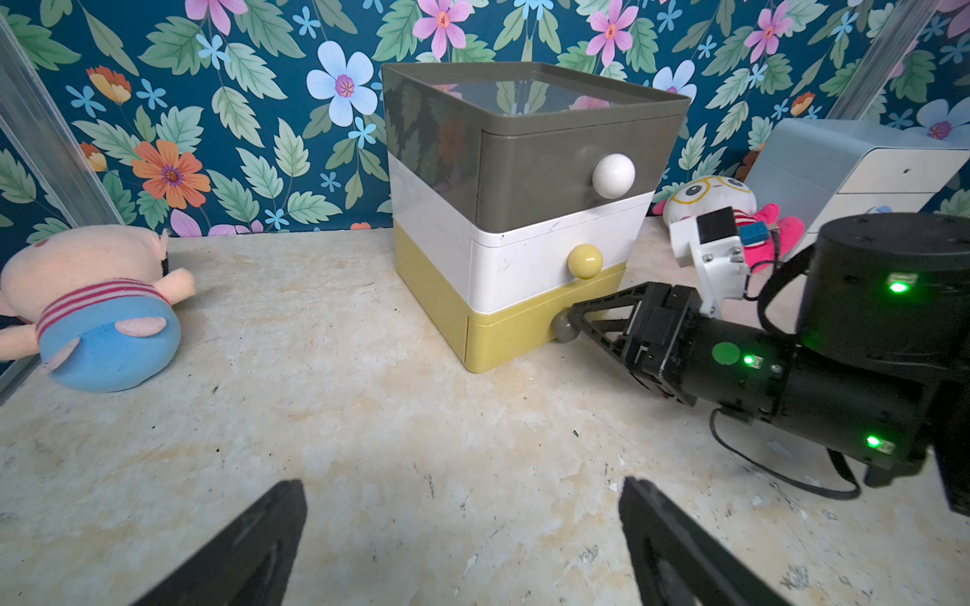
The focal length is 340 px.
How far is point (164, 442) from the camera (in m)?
0.268
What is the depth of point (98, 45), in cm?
38.4
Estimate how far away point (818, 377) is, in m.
0.185
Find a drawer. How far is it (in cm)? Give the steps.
Pixel: (525, 209)
Opposite edges: (573, 129), (580, 210)
Size in pixels = sqrt((580 - 573)**2 + (210 - 129)**2) = 81 px
Physical size ~ 5.8 cm
Distance from the camera = focal length * physical size / size in pixels = 340 * 5.8 / 81 = 24.3 cm
